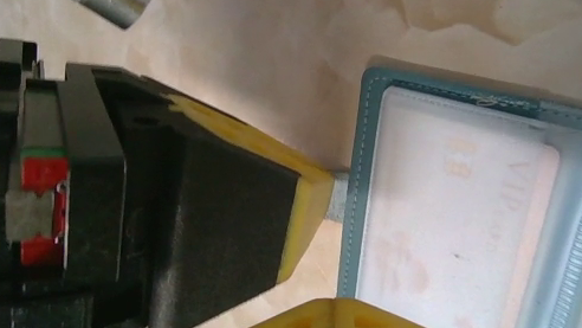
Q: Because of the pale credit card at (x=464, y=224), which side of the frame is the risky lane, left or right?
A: Right
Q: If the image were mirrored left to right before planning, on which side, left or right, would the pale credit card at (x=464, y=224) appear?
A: Left
